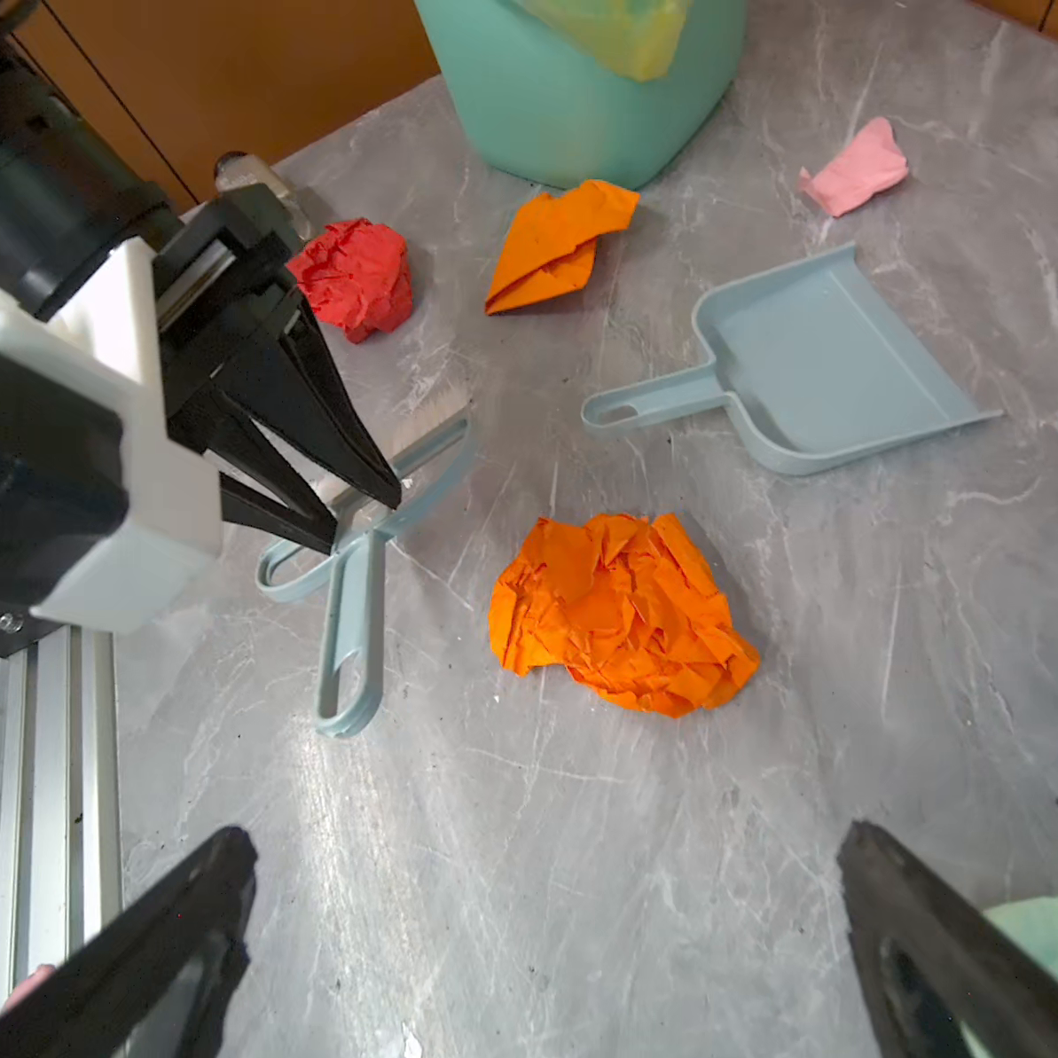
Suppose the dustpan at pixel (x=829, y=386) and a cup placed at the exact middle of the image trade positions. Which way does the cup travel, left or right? right
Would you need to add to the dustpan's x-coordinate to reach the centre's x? no
